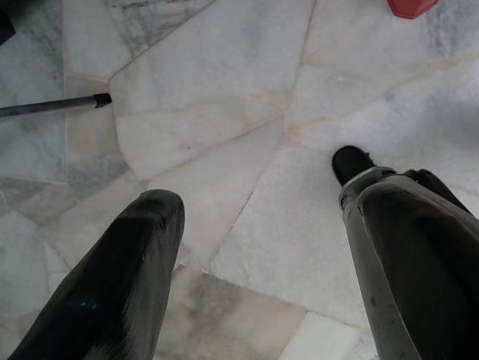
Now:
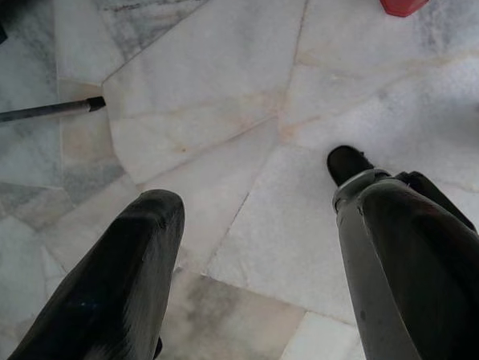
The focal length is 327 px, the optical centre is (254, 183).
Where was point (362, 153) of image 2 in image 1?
[367, 153]
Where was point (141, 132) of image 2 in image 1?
[146, 129]
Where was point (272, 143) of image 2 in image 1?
[277, 142]
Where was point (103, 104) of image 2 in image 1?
[110, 101]
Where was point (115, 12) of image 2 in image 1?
[124, 9]
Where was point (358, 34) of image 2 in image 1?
[365, 36]
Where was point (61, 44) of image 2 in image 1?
[68, 40]
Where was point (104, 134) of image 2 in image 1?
[110, 130]
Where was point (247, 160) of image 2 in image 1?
[252, 159]
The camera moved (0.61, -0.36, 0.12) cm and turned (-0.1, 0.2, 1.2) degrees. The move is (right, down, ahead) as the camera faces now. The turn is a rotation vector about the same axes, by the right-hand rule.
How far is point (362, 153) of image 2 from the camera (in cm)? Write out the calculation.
Same point in image 1: (367, 153)
Lens distortion: small
Corrected for the turn = (367, 153) rotated by (0.1, -0.2, -1.2) degrees = (365, 150)
Disparity in x = 365 − 362 = 3 px, too small to triangulate
Depth ≈ 58.6 cm
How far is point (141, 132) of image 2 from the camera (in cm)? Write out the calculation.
Same point in image 1: (146, 129)
Lens distortion: small
Corrected for the turn = (146, 129) rotated by (0.1, -0.2, -1.2) degrees = (144, 131)
Disparity in x = 144 − 141 = 3 px, too small to triangulate
Depth ≈ 67.1 cm
